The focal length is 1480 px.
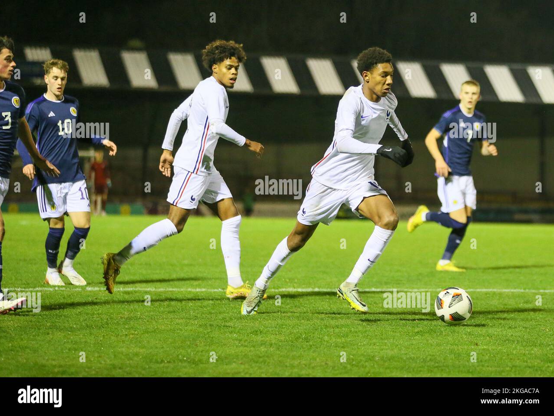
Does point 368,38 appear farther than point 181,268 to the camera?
Yes

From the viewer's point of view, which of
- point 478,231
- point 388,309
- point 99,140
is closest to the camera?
point 388,309

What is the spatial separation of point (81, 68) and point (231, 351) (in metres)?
39.5

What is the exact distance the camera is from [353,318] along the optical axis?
11.8m

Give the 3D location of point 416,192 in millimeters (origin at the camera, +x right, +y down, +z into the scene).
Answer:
(4980, -566, 52776)

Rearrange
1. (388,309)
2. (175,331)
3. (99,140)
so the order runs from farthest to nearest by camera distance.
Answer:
(99,140)
(388,309)
(175,331)

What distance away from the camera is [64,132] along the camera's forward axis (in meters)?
15.3

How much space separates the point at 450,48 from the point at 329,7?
4.66 m

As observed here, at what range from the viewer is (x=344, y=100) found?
37.9 ft

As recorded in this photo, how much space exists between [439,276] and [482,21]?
1379 inches

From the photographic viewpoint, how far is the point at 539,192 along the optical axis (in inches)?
2089

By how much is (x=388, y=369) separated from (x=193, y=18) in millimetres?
43663

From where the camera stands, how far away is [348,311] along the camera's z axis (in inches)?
494

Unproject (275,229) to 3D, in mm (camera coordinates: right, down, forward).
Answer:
(-43, 531, 36500)

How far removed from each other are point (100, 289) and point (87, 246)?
10.2 meters

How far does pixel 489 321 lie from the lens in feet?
39.1

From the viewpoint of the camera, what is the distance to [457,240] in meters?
20.2

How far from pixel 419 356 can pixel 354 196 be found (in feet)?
9.48

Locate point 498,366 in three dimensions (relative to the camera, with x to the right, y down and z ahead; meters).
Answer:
(1.30, 0.93, 8.68)

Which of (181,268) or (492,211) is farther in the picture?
(492,211)

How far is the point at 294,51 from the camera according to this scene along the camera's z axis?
53374 mm

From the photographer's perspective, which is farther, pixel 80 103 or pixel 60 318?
pixel 80 103

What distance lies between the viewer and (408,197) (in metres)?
52.5
